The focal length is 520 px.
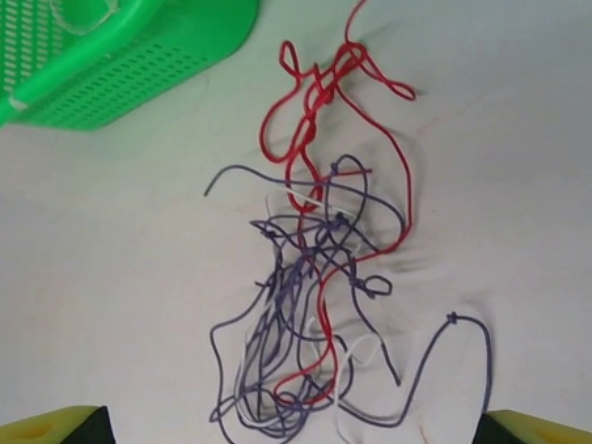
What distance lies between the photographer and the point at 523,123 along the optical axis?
23.0 cm

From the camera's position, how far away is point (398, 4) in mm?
278

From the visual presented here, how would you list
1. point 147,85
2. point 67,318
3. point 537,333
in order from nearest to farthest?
point 537,333, point 147,85, point 67,318

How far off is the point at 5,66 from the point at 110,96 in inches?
4.67

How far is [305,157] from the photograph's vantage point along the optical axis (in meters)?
0.291

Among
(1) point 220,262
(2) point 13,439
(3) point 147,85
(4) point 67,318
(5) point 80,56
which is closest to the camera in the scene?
(2) point 13,439

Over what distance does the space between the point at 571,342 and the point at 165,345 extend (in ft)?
0.779

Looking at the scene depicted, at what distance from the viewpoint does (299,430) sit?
26.5 centimetres

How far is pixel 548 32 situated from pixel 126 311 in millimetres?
304

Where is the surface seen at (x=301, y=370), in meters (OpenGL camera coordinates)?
(0.003, -0.079, -0.271)

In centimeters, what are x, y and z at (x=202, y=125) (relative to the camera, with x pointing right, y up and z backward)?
(-6.3, 6.5, -34.9)

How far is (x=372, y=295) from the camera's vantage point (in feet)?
0.839

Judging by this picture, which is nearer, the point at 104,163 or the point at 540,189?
the point at 540,189

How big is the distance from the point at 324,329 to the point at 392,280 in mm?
45

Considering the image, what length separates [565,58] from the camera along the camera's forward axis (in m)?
0.225

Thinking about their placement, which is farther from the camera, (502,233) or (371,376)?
(371,376)

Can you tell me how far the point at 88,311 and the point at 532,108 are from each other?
32.9 centimetres

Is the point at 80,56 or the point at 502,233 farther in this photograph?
the point at 80,56

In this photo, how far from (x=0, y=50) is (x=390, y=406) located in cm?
39.2

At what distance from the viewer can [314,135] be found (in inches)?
11.54

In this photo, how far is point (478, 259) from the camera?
0.230 metres

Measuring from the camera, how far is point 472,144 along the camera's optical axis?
0.241 metres

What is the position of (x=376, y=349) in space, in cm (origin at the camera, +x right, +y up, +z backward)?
(3.9, -6.2, -25.0)
